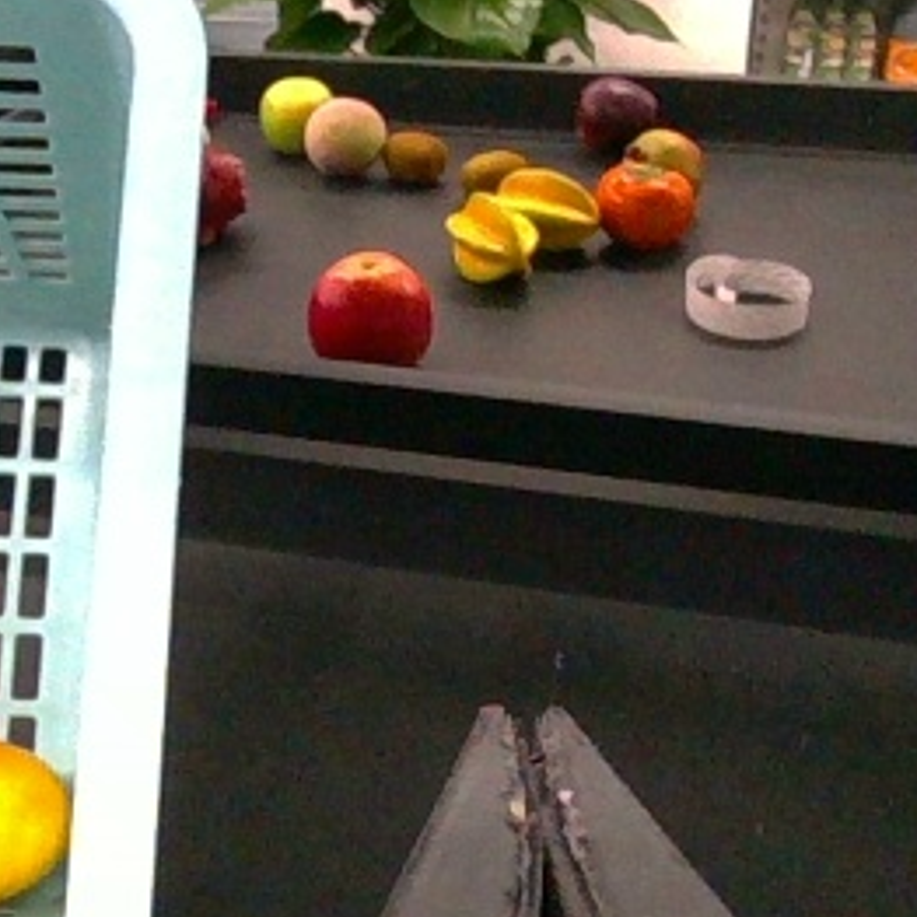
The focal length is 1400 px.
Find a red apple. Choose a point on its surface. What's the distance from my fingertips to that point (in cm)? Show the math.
Where the fingertips would meet: pixel (483, 742), depth: about 10.0 cm
Red apple: pixel (369, 309), depth: about 101.6 cm
Ahead = object depth - fingertip depth = 101.6 - 10.0 = 91.6 cm
Right of the fingertips: about -1.1 cm
Down from the fingertips: about -10.9 cm
Total distance = sqrt(ahead^2 + right^2 + down^2) = sqrt(91.6^2 + (-1.1)^2 + (-10.9)^2) = 92.3 cm
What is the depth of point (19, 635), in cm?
48.5
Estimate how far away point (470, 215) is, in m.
1.177
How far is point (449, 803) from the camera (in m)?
0.086
